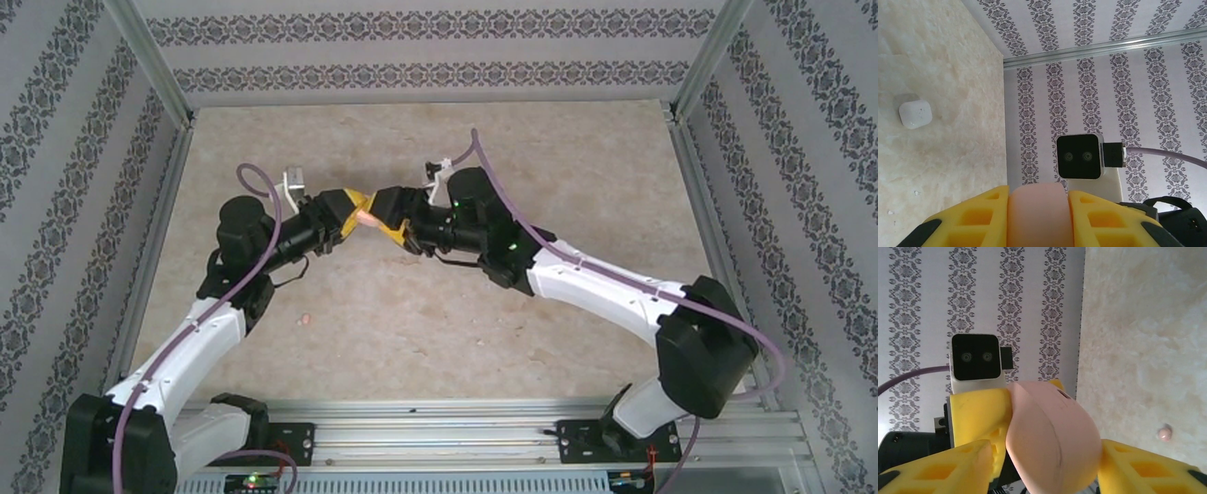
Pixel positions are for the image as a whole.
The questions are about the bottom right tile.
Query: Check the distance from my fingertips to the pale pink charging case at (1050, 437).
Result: 1.8 cm in a straight line.
